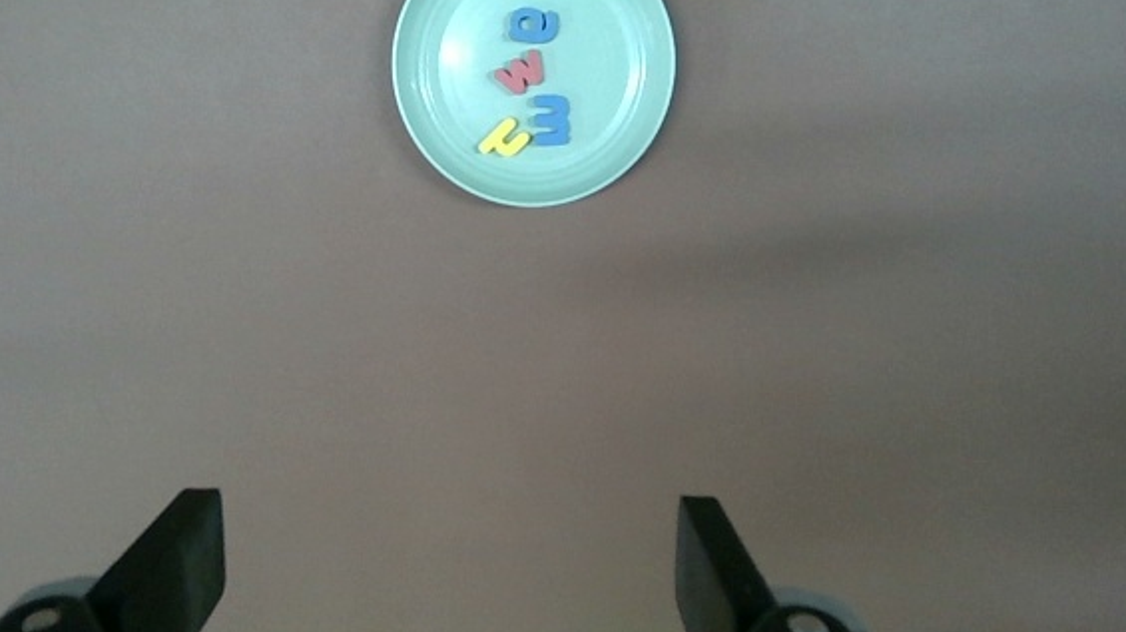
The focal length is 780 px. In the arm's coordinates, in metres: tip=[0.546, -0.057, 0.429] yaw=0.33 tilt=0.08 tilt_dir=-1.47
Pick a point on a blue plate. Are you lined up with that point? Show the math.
Blue plate: at (531, 44)
Going straight down, the gripper lands at: (498, 226)
Offset right in the picture ≈ 0.027 m
Offset up in the picture ≈ 0.134 m
Picture right, in the arm's axes = (cos(yaw), sin(yaw)) = (cos(0.33), sin(0.33)) = (0.946, 0.324)
Picture up, in the arm's axes = (-sin(yaw), cos(yaw)) = (-0.324, 0.946)
Move = offset right × picture right + offset up × picture up = 0.027 × (0.946, 0.324) + 0.134 × (-0.324, 0.946) = (-0.018, 0.136) m
New position = tip + move = (0.546, -0.057) + (-0.018, 0.136) = (0.528, 0.079) m
Length of the move = √((-0.018)² + 0.136²) = 0.137 m
Lined up (within 0.02 m)? 0.137 ≥ 0.02, so no
